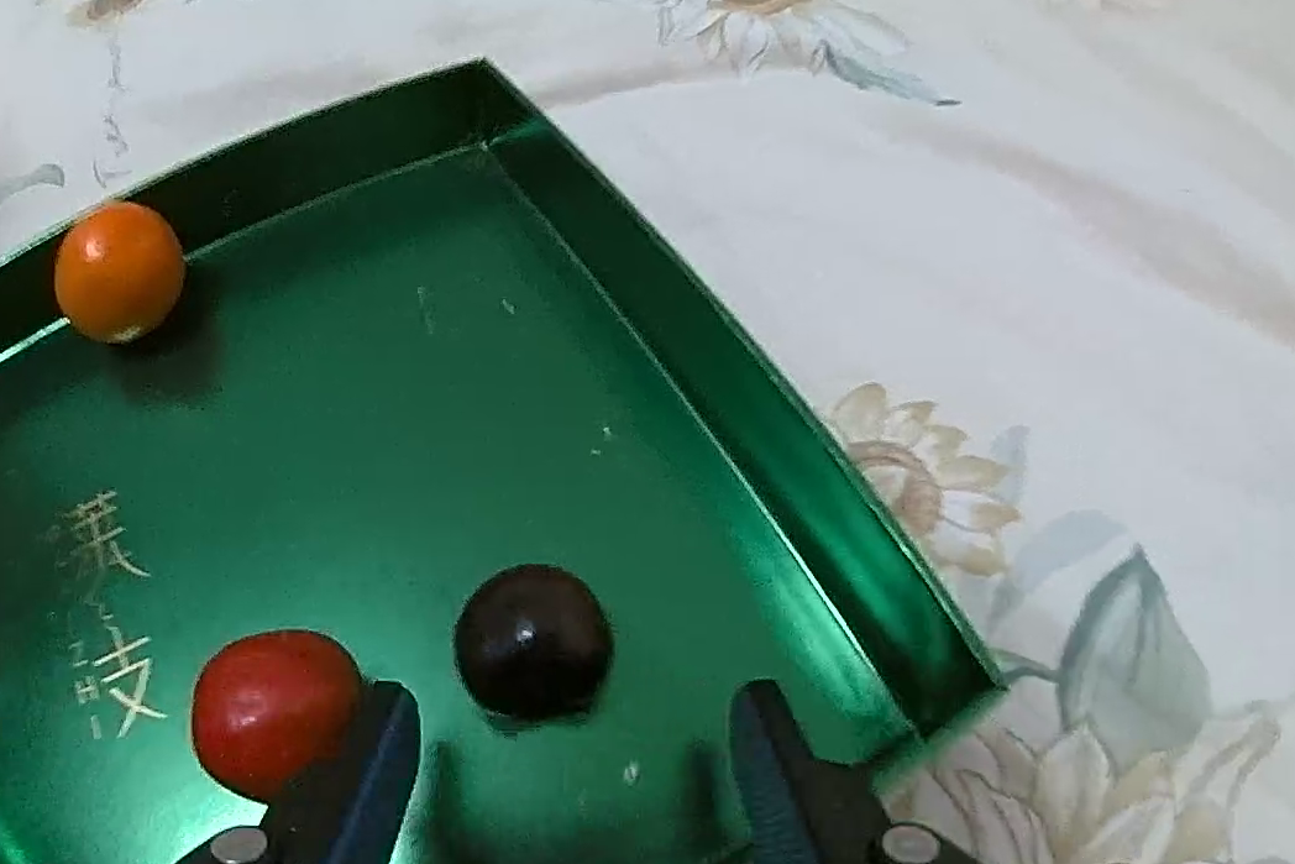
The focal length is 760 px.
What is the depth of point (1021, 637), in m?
0.146
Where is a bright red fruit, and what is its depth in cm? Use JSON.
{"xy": [276, 707], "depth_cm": 11.5}
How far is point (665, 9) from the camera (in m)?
0.251
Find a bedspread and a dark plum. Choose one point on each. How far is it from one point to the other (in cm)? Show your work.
Bedspread: pixel (1091, 167), depth ≈ 21.1 cm
Dark plum: pixel (531, 643), depth ≈ 12.9 cm
Difference across the image ≈ 24.4 cm
Depth difference = 21.1 - 12.9 = 8.2 cm
Straight-line distance = √(difference across the image² + depth difference²) = √(24.4² + 8.2²) = 25.7 cm
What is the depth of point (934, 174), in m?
0.212
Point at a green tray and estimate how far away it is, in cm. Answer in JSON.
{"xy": [721, 365], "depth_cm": 16.2}
